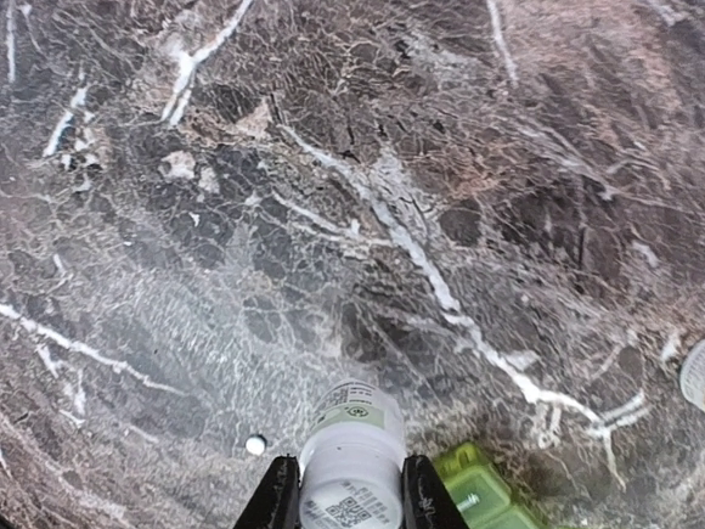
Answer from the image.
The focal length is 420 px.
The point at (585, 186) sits fourteen centimetres from the camera.
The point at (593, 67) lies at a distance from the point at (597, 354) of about twelve centimetres.
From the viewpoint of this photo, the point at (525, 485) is sixteen centimetres away.
